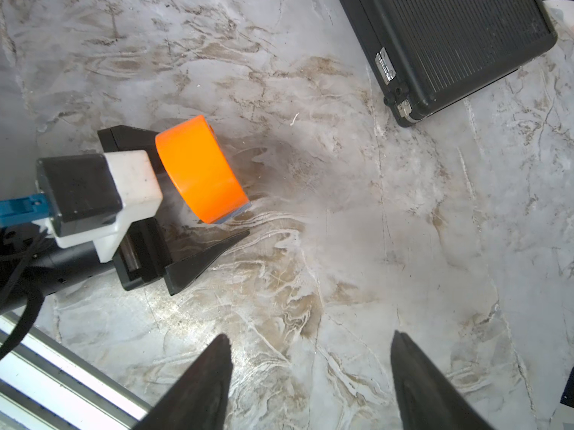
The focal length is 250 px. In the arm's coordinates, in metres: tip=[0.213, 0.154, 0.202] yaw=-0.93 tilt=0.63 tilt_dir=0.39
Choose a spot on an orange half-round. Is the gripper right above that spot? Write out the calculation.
Orange half-round: pixel (202, 176)
Where the gripper would land: (284, 277)
Offset right in the picture ≈ -0.059 m
Offset up in the picture ≈ 0.073 m
Picture right, in the arm's axes = (cos(yaw), sin(yaw)) = (cos(-0.93), sin(-0.93)) = (0.598, -0.802)
Picture up, in the arm's axes = (-sin(yaw), cos(yaw)) = (0.802, 0.598)
Move = offset right × picture right + offset up × picture up = -0.059 × (0.598, -0.802) + 0.073 × (0.802, 0.598) = (0.023, 0.091) m
New position = tip + move = (0.213, 0.154) + (0.023, 0.091) = (0.236, 0.245) m
Distance to move = √(0.023² + 0.091²) = 0.094 m
Lined up (within 0.02 m)? 0.094 ≥ 0.02, so no
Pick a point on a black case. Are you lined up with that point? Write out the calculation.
Black case: pixel (446, 33)
Where the gripper would land: (284, 277)
Offset right in the picture ≈ 0.165 m
Offset up in the picture ≈ 0.249 m
Picture right, in the arm's axes = (cos(yaw), sin(yaw)) = (cos(-0.93), sin(-0.93)) = (0.598, -0.802)
Picture up, in the arm's axes = (-sin(yaw), cos(yaw)) = (0.802, 0.598)
Move = offset right × picture right + offset up × picture up = 0.165 × (0.598, -0.802) + 0.249 × (0.802, 0.598) = (0.298, 0.017) m
New position = tip + move = (0.213, 0.154) + (0.298, 0.017) = (0.511, 0.171) m
Distance to move = √(0.298² + 0.017²) = 0.298 m
Lined up (within 0.02 m)? 0.298 ≥ 0.02, so no
